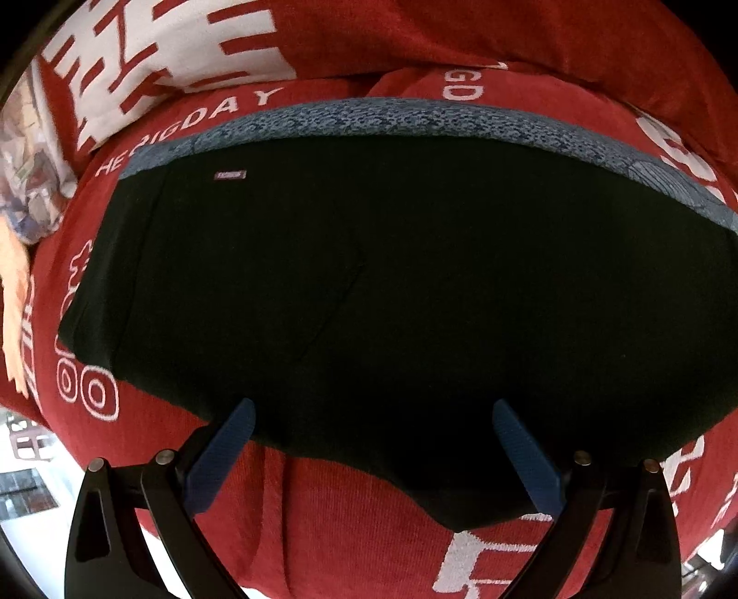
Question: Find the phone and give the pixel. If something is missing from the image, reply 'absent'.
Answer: absent

Question: Is a red blanket in the frame?
Answer: Yes

Question: What is the distance between the surface at (557, 279) and the small label at (230, 175), measured point to point? Give it in mm. If something is missing from the image, reply 'absent'.
Answer: 174 mm

Question: Depth estimate for the surface at (371, 104), please. Give it in mm.
Answer: 121 mm

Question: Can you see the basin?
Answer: No

Question: How far away does the surface at (432, 72) sit from the point where this was shot? Give it in mm.
Answer: 172 mm

